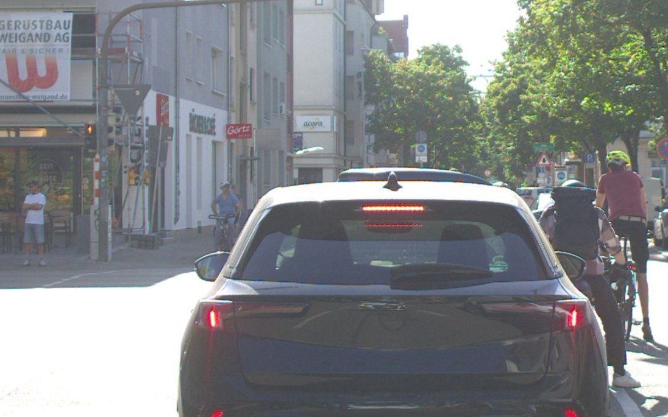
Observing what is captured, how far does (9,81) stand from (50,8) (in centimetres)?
247

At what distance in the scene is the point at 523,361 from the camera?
8135mm

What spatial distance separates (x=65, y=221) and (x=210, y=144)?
17065mm

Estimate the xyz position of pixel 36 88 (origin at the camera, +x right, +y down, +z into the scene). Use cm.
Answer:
(-689, -277, 4877)

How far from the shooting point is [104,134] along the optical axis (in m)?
48.7

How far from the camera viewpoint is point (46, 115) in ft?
168

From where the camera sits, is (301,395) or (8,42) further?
(8,42)

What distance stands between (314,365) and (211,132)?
5134 centimetres

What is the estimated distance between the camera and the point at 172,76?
52120 millimetres

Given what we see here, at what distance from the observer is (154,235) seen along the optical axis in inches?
2008

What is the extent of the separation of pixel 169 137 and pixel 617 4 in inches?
585

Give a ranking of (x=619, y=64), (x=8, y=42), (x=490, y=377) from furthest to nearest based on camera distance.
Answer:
(x=619, y=64) → (x=8, y=42) → (x=490, y=377)

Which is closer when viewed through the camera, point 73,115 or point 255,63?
point 73,115

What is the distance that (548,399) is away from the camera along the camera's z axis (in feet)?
26.8

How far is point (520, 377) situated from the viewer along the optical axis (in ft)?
26.6

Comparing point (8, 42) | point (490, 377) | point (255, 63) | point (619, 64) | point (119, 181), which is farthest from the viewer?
point (255, 63)

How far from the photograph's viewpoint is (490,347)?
815cm

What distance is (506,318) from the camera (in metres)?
8.12

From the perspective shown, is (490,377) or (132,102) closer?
(490,377)

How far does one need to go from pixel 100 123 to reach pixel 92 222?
242 centimetres

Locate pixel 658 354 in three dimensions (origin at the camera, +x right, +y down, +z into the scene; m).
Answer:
(3.01, 1.35, 19.28)

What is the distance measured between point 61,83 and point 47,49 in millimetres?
840

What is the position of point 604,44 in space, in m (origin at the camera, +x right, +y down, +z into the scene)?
(8.02, -4.85, 61.77)
